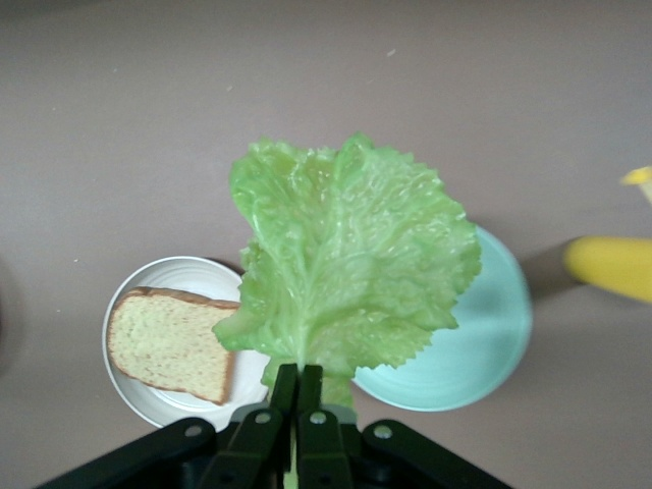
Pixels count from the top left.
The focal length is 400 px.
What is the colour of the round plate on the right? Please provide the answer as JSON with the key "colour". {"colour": "turquoise"}
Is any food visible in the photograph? Yes, there is.
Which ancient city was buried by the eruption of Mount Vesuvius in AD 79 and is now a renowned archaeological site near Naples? The city was Pompeii.
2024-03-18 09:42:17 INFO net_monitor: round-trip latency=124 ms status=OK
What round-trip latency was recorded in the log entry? The recorded round-trip latency was 124 ms.
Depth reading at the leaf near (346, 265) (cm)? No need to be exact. Roughly 16cm.
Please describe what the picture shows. A black gripper holds a green lettuce leaf above a grey-brown surface, on which there are a white plate bearing a slice of bread, a turquoise plate and a partly visible yellow object.
